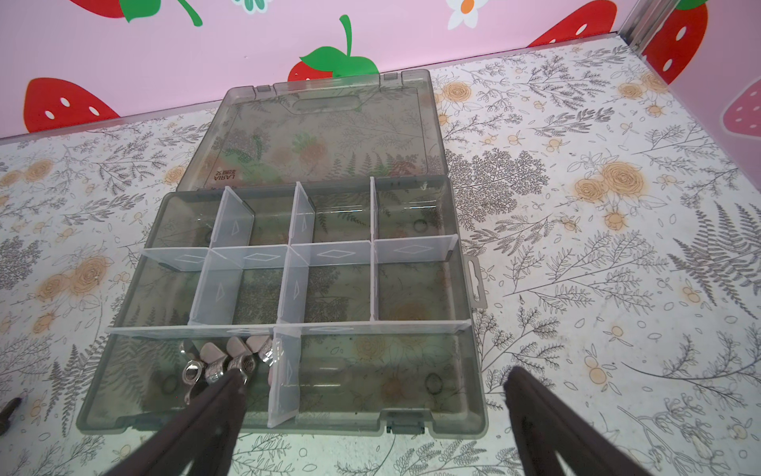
If two balls were rolled at equal speed straight from the camera, one to the hinged lid and one to the silver wing nuts at (215, 367), which object would be hit later, the hinged lid or the silver wing nuts at (215, 367)? Format: JSON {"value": "the hinged lid"}
Suppose you stand behind the camera facing the same way. Which shoulder, right or left, is the silver wing nuts at (215, 367) farther from? Format: JSON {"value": "right"}
Are both of these false from the camera's view: 'the hinged lid is right of the gripper' and 'the gripper is left of the hinged lid'? Format: JSON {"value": "yes"}
Does reaching the hinged lid with the camera take a longer move than reaching the silver wing nuts at (215, 367)? Format: JSON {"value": "yes"}
Would nudging the hinged lid a little to the right in the camera's view make the gap between the hinged lid and the gripper smaller or larger? Format: JSON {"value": "smaller"}
